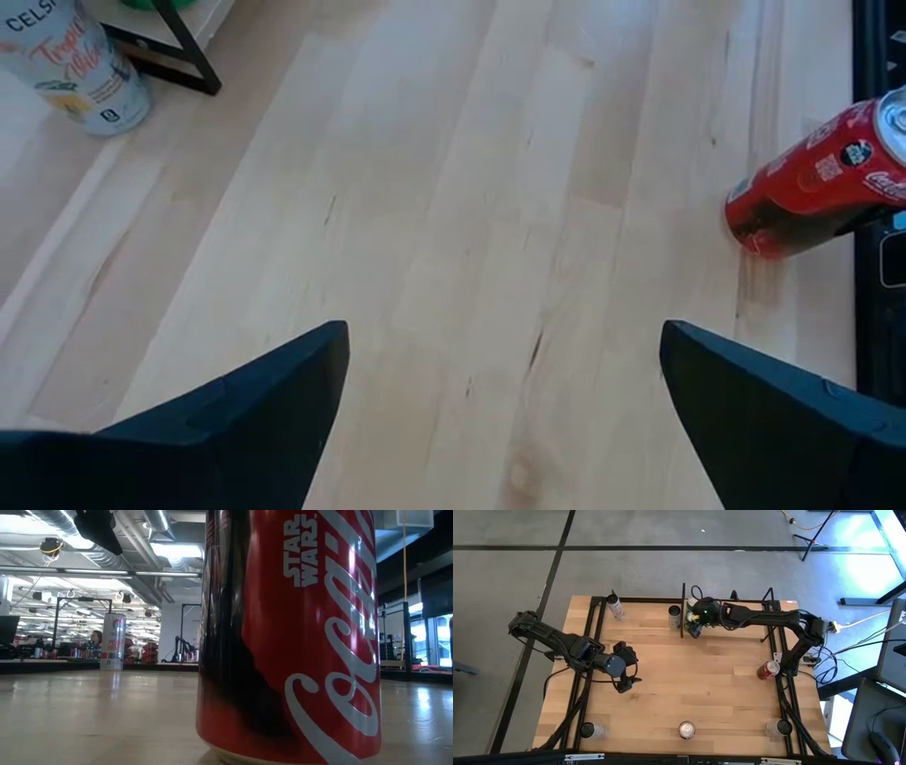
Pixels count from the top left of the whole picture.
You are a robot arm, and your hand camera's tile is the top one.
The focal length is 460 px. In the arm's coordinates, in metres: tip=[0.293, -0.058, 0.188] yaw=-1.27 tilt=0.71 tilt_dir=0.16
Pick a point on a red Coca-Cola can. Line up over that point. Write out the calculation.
Red Coca-Cola can: pixel (830, 169)
Where the gripper would land: (436, 395)
Offset right in the picture ≈ 0.216 m
Offset up in the picture ≈ 0.119 m
Picture right, in the arm's axes = (cos(yaw), sin(yaw)) = (cos(-1.27), sin(-1.27)) = (0.296, -0.955)
Picture up, in the arm's axes = (-sin(yaw), cos(yaw)) = (0.955, 0.296)
Move = offset right × picture right + offset up × picture up = 0.216 × (0.296, -0.955) + 0.119 × (0.955, 0.296) = (0.178, -0.171) m
Target = tip + move = (0.293, -0.058) + (0.178, -0.171) = (0.471, -0.229) m
Length of the move = √(0.178² + (-0.171)²) = 0.247 m
Lined up before moving (within 0.02 m)? 0.247 ≥ 0.02, so no
